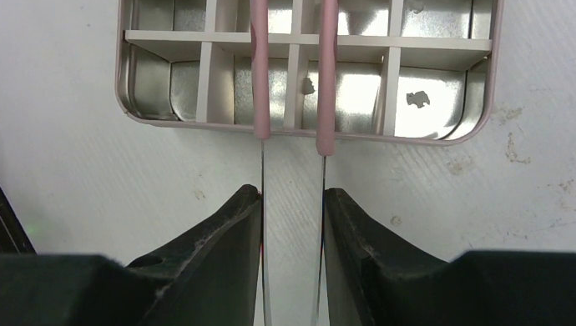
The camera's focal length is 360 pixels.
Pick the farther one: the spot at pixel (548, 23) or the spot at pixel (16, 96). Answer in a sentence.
Comparing the spot at pixel (16, 96) and the spot at pixel (548, 23), the more distant object is the spot at pixel (16, 96).
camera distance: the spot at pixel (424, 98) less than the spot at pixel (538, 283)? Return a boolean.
False
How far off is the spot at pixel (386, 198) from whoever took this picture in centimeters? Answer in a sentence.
In camera coordinates, the spot at pixel (386, 198) has a depth of 21.7 cm.
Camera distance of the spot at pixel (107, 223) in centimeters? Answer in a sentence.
The spot at pixel (107, 223) appears at a camera distance of 26.1 cm.
